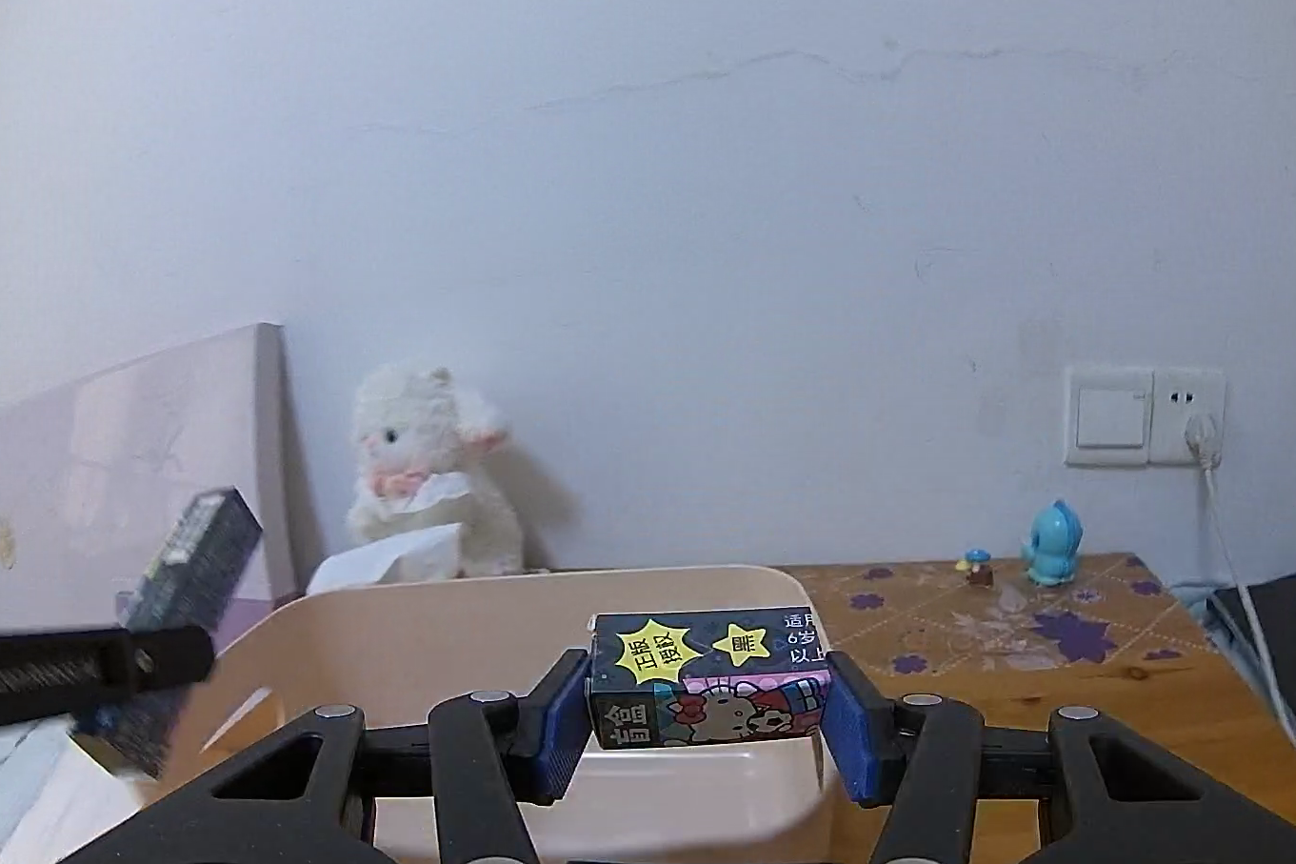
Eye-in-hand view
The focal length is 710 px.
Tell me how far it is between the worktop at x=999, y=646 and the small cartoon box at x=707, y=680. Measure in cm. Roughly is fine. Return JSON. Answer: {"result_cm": 42}
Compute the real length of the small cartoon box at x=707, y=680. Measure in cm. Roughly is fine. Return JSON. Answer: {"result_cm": 4}
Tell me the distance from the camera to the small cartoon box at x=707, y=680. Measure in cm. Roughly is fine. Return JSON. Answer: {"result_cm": 13}
